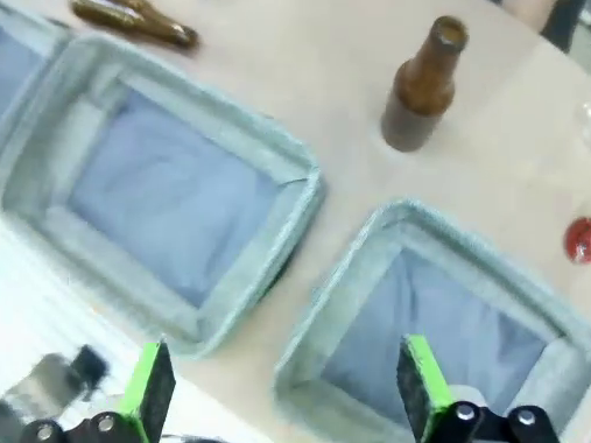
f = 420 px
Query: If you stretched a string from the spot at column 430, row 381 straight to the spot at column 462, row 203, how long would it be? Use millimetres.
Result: Around 352 mm
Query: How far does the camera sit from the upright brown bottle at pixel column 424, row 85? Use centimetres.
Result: Around 30.9 cm
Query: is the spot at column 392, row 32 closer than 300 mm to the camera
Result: No
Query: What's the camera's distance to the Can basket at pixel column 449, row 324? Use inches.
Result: Around 15.8 in
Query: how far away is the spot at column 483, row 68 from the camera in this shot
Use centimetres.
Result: Around 44.5 cm
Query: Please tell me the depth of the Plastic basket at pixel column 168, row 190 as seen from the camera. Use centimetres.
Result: Around 44.3 cm
